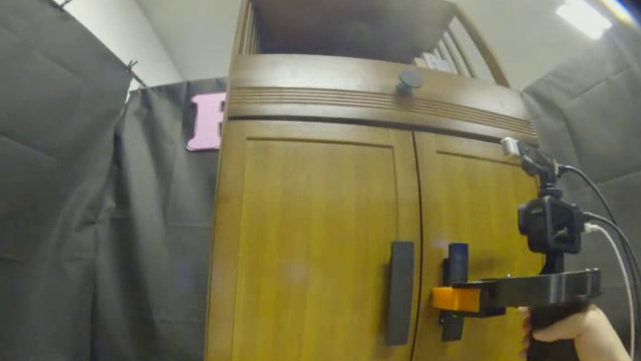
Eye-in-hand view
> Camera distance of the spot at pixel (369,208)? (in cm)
42.4
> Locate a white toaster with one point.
No white toaster in this image
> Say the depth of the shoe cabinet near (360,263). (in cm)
40.0
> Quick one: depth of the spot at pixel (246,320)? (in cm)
35.7
